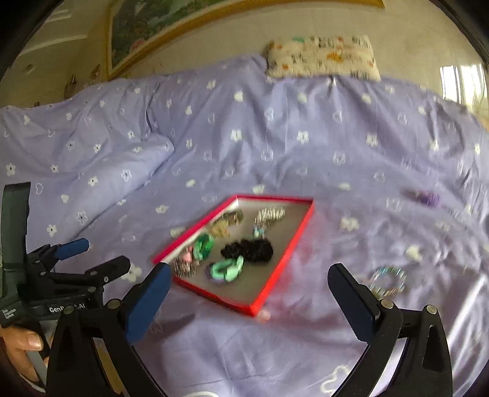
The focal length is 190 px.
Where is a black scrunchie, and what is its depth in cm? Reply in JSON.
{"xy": [259, 250], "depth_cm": 28.6}
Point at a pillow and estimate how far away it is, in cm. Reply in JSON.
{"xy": [314, 55], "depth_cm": 51.7}
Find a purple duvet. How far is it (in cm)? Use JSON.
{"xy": [126, 163], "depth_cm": 61.1}
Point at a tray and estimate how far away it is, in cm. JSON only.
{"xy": [245, 295], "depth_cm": 23.4}
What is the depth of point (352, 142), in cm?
53.0
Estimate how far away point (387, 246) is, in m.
0.26
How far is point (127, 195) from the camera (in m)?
0.63
